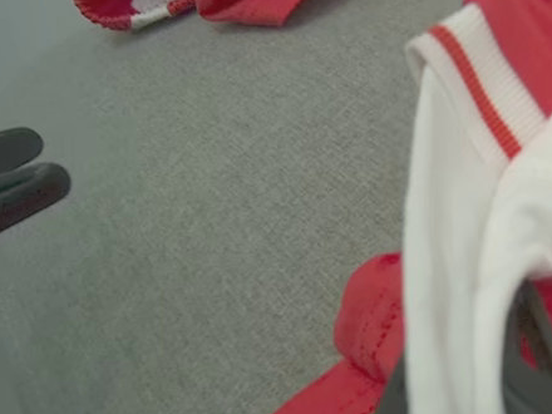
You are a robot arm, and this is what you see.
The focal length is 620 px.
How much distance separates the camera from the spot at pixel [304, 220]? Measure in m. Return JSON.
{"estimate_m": 0.218}
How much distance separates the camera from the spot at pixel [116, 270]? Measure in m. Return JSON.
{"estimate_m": 0.259}
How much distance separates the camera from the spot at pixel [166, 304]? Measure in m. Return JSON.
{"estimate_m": 0.231}
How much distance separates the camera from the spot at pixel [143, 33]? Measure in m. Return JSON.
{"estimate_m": 0.380}
